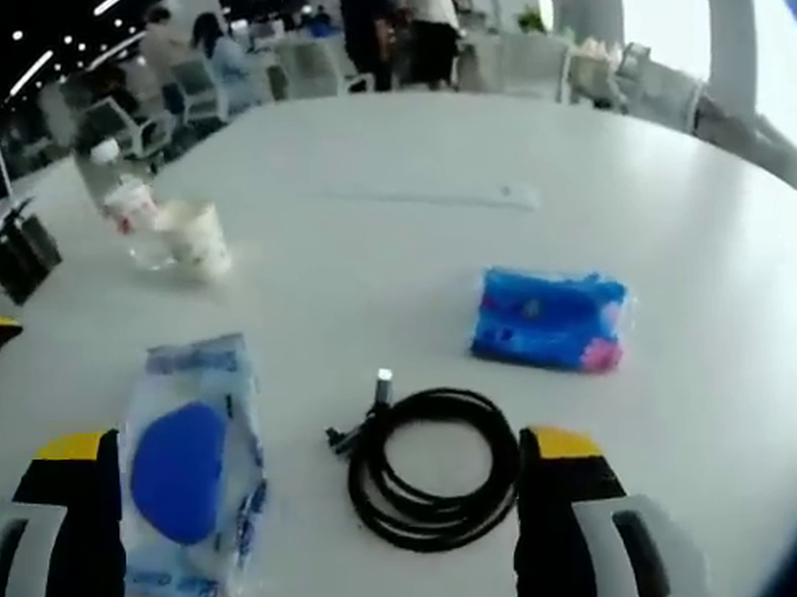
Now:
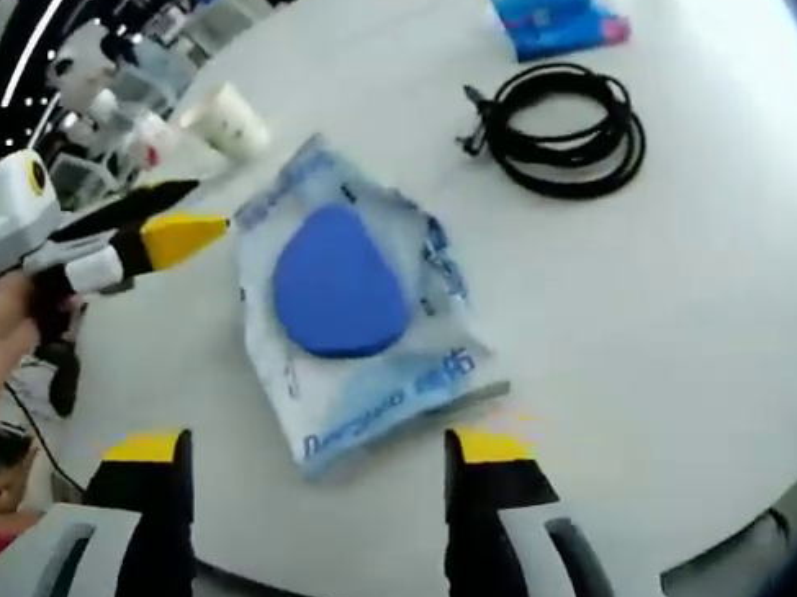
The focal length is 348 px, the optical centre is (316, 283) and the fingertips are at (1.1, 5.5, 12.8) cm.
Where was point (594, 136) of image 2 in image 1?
[434, 504]
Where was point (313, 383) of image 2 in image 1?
[131, 527]
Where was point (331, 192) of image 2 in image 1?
[219, 394]
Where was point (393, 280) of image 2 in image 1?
[208, 507]
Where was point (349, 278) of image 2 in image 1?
[186, 479]
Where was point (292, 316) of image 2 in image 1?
[140, 474]
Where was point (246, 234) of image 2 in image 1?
[148, 375]
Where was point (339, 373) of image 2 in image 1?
[147, 534]
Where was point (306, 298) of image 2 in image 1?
[155, 469]
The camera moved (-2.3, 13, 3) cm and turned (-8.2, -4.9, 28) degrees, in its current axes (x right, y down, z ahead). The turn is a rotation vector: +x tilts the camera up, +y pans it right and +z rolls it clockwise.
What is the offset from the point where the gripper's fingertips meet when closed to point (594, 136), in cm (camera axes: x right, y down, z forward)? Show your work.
Same point in image 1: (434, 504)
Lens distortion: too large to triangulate
Estimated depth ~ 13.3 cm
Right of the camera ~ 15.4 cm
Down from the camera ~ -8.1 cm
From the fingertips = (right, down, depth) - fingertips = (15.4, -8.1, 13.3) - (1.1, 5.5, 12.8) = (14.3, -13.6, 0.5) cm
Would the fingertips close on that exact spot? no
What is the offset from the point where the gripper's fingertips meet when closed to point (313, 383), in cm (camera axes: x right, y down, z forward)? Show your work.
Same point in image 1: (131, 527)
Lens distortion: too large to triangulate
Estimated depth ~ 17.4 cm
Right of the camera ~ -0.1 cm
Down from the camera ~ 5.2 cm
From the fingertips = (right, down, depth) - fingertips = (-0.1, 5.2, 17.4) - (1.1, 5.5, 12.8) = (-1.2, -0.3, 4.6) cm
Would the fingertips close on that exact spot? no
